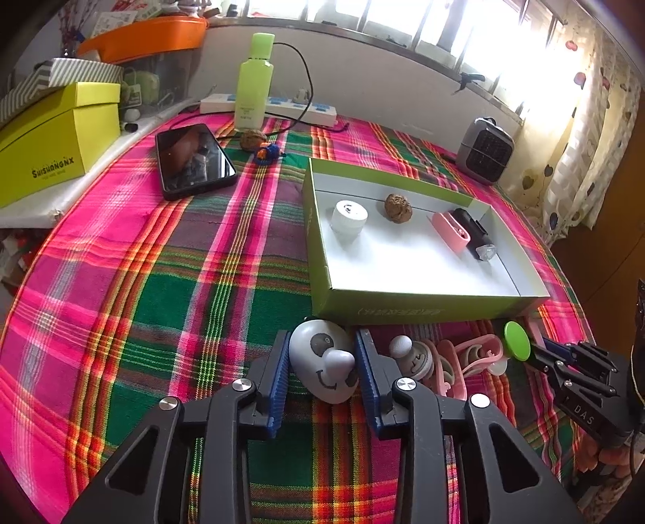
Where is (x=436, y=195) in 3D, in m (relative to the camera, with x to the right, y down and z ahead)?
(0.127, -0.087, 0.246)

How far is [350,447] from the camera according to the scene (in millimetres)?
104

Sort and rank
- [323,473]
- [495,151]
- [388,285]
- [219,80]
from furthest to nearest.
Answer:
[219,80], [495,151], [388,285], [323,473]

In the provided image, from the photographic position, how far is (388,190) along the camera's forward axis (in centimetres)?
23.7

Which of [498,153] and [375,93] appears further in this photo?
[375,93]

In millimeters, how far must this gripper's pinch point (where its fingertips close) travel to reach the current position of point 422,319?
71

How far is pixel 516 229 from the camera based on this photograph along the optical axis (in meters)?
0.33

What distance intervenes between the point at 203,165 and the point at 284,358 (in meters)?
0.21

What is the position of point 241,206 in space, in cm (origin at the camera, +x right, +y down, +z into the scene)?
(-6.8, -5.7, 19.5)

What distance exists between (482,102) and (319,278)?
754mm

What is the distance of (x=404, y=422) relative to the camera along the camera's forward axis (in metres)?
0.06

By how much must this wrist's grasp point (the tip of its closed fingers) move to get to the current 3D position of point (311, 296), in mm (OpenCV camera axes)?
(-6, -21, 24)

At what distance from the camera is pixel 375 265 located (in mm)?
186

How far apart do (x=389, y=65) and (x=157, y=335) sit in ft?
2.22

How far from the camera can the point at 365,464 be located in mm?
99

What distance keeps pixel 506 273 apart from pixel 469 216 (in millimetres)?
82

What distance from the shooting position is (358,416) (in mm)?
116

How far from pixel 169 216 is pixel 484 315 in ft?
0.89

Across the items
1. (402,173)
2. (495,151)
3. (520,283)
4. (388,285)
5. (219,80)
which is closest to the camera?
(388,285)

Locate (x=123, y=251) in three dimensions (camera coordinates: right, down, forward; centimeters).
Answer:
(-15.0, -1.7, 14.2)

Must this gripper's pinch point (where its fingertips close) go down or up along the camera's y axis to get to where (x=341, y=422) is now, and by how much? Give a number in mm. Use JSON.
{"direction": "down", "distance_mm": 42}

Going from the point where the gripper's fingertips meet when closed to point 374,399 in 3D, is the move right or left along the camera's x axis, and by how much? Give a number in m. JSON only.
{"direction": "right", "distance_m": 0.017}

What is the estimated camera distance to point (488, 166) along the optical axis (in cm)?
39.7

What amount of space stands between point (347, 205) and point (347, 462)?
17.8 centimetres

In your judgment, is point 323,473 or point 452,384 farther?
point 452,384

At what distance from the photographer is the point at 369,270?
18.2 centimetres

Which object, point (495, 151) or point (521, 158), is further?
point (521, 158)
